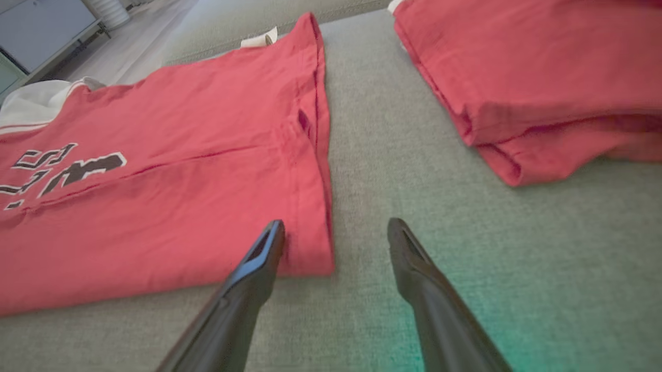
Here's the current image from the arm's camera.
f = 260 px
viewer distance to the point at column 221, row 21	17.1 in.
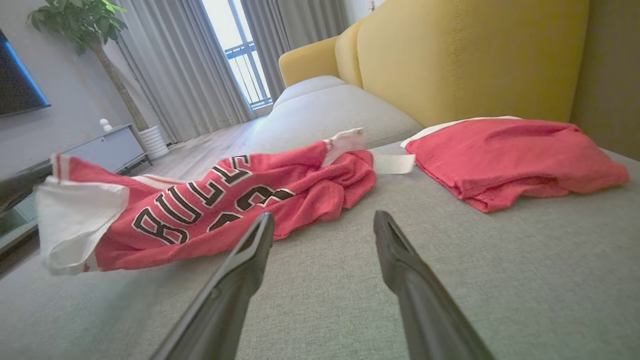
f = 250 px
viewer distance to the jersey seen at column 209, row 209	10.1 in.
